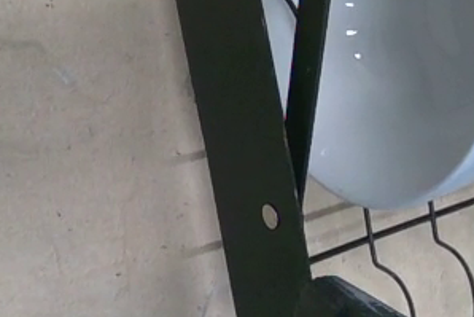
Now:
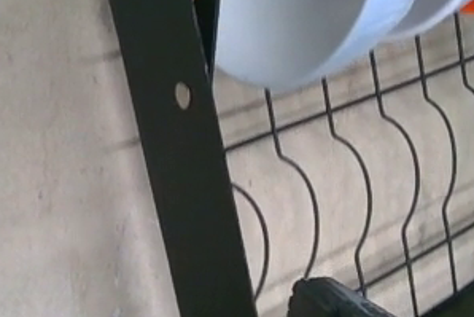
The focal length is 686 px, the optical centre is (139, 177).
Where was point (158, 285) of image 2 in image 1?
out of view
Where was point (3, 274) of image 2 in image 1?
out of view
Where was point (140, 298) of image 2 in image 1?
out of view
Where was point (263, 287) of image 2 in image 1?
out of view
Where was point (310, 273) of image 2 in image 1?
out of view
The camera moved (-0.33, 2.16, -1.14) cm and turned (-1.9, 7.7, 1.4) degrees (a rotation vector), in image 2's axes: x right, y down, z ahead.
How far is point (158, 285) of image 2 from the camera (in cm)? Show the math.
Match in image 1: out of view, so can't triangulate
Depth ≈ 30.5 cm
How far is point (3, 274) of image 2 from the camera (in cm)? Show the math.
Match in image 1: out of view, so can't triangulate
Depth ≈ 26.7 cm
